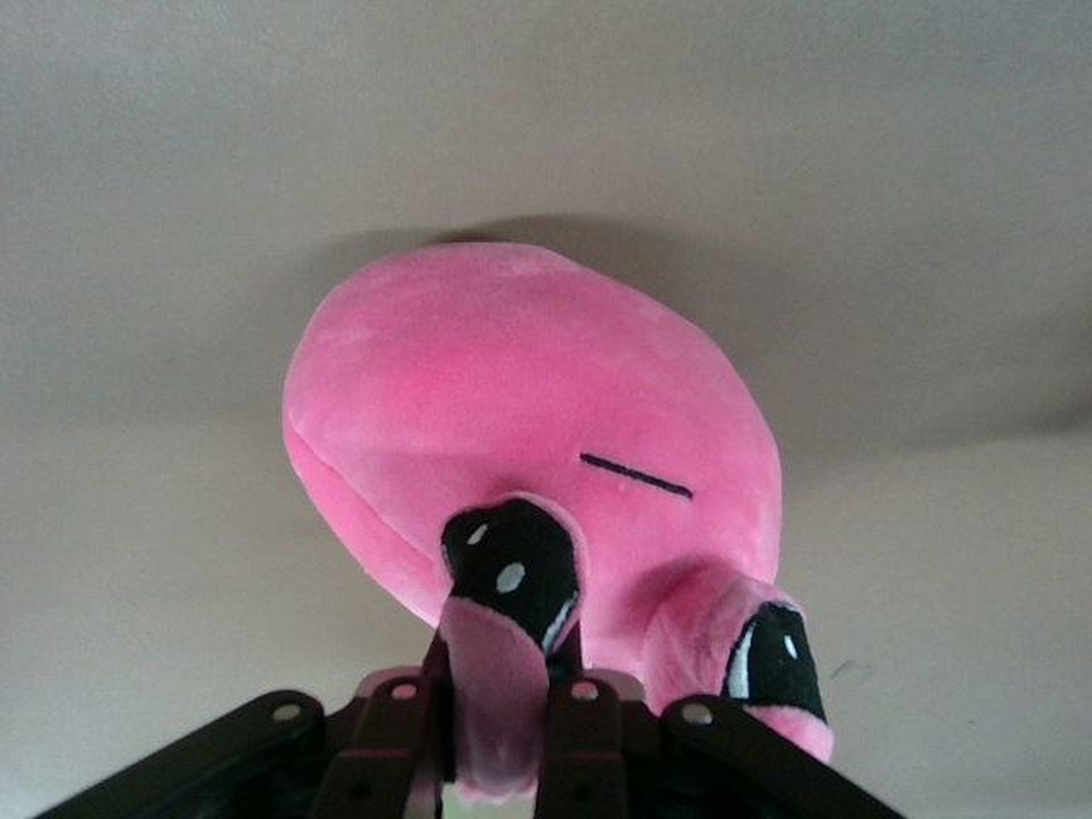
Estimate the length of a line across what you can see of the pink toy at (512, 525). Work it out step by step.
Physical size ≈ 12.9 cm
Edge pixels: (357, 556), (779, 474)
Apparent size = √((779 − 357)² + (556 − 474)²) = 430 px
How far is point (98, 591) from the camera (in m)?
0.37
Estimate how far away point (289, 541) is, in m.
0.36
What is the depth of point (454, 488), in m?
0.17
